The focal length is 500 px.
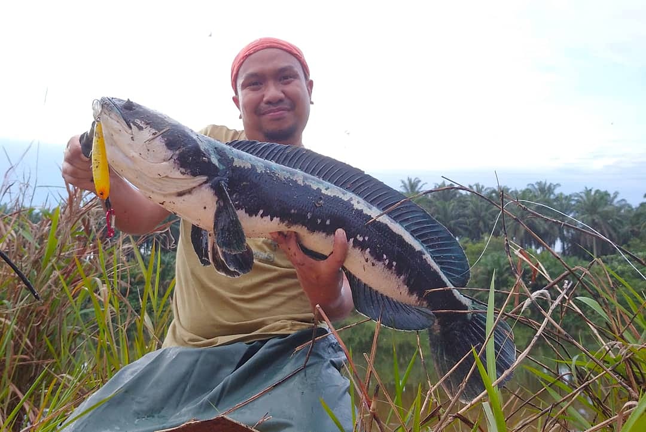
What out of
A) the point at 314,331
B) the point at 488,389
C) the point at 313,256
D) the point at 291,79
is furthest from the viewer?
the point at 291,79

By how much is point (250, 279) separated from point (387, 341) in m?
16.8

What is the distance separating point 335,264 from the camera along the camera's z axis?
7.53 feet

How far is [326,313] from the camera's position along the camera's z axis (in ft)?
8.77

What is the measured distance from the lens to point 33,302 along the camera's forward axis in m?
3.26

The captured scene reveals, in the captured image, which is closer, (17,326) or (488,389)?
(488,389)

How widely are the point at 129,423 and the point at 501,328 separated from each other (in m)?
1.73

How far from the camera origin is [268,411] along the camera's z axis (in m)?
2.23

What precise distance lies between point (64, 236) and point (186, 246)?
1.25 m

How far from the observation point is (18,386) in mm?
3211

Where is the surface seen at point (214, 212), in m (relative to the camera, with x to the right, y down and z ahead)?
(-0.44, -0.02, 2.05)

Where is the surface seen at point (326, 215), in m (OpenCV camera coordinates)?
(0.01, 0.00, 2.26)

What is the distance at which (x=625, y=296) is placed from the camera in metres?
1.77

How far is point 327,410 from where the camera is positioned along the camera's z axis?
142 cm

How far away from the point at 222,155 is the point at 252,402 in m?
1.13

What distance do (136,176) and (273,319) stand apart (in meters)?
1.12

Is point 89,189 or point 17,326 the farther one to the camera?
point 17,326

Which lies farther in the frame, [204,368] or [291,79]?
[291,79]

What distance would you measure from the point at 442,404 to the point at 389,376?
1461cm

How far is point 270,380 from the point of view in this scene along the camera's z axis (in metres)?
2.42

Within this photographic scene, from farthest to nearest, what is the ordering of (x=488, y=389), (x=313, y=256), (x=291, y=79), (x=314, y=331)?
(x=291, y=79) → (x=313, y=256) → (x=314, y=331) → (x=488, y=389)

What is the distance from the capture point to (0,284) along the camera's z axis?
3266 mm

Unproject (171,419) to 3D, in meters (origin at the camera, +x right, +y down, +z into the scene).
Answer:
(-0.69, 0.93, 2.28)
